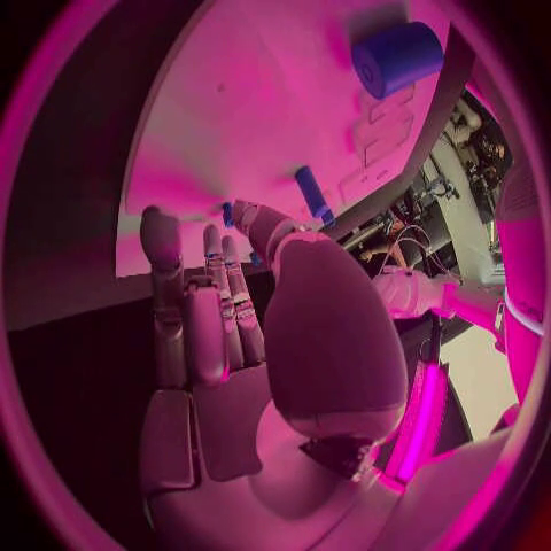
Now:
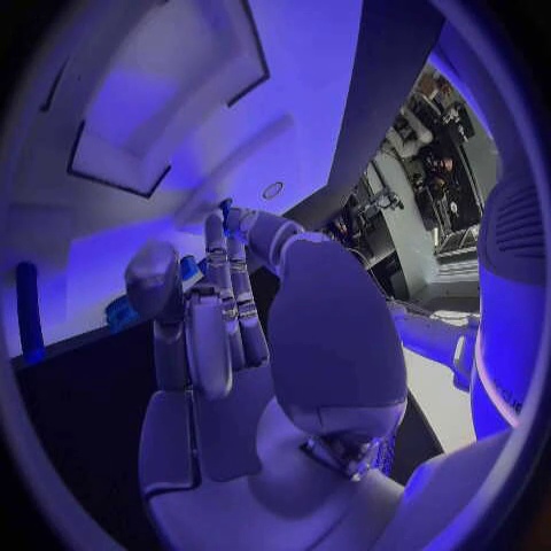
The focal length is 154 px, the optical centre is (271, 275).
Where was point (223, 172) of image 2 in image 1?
[372, 164]
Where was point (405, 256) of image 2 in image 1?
[460, 249]
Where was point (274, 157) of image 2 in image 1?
[387, 159]
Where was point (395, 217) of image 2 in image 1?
[450, 206]
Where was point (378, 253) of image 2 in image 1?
[435, 241]
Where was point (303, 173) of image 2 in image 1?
[393, 167]
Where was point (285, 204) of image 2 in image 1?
[378, 185]
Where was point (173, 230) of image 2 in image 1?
[339, 188]
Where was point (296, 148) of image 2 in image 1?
[395, 155]
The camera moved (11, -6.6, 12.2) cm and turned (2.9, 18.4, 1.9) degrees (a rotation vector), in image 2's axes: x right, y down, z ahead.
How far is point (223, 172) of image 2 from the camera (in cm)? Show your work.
In image 1: (372, 164)
Lens distortion: too large to triangulate
Estimated depth ~ 9.3 cm
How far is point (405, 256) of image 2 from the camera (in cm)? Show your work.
In image 1: (460, 249)
Lens distortion: too large to triangulate
Estimated depth ~ 213.5 cm
